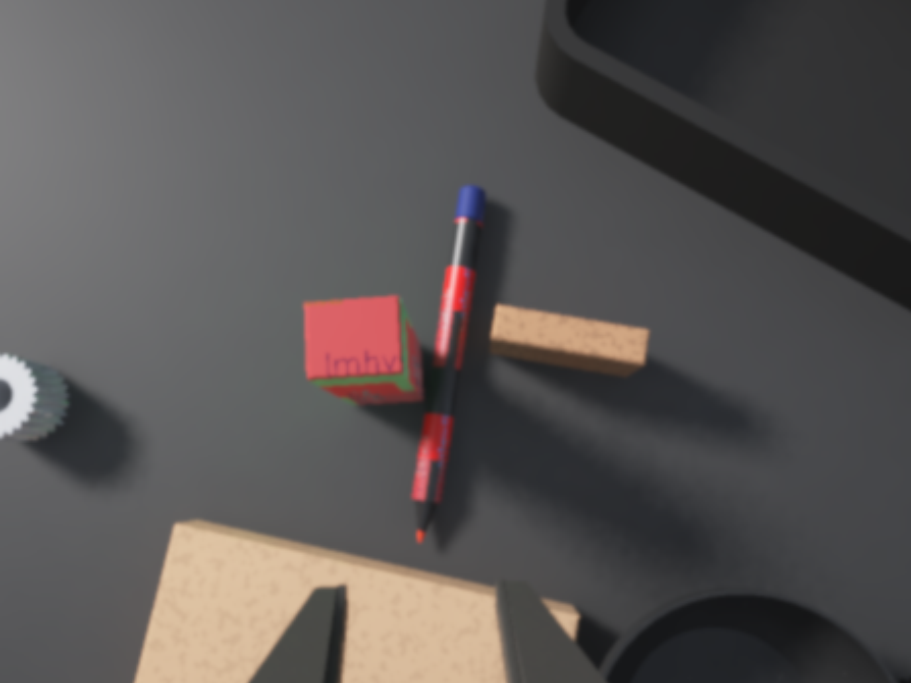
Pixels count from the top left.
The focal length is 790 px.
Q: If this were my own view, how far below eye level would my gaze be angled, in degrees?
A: roughly 81 deg
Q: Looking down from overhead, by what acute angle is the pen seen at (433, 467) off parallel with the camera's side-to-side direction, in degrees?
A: roughly 82 deg
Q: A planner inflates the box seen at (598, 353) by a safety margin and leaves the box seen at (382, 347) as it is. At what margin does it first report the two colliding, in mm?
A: roughly 27 mm
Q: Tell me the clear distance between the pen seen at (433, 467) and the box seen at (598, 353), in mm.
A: roughly 10 mm
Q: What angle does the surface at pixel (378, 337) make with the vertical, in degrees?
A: roughly 90 deg
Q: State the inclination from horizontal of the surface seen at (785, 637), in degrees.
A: roughly 44 deg
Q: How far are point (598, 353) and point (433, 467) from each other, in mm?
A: roughly 73 mm
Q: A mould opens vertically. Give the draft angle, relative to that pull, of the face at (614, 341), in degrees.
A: roughly 90 deg
